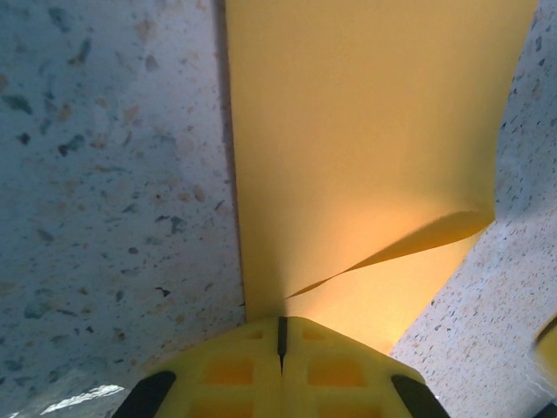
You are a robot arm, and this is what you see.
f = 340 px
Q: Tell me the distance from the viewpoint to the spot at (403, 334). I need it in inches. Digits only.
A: 5.4
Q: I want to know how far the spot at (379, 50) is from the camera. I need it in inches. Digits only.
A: 2.9
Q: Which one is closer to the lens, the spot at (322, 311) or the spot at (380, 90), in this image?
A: spot at (380, 90)
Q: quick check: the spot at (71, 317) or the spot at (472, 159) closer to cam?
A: spot at (71, 317)
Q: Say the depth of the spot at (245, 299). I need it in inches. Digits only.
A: 3.3
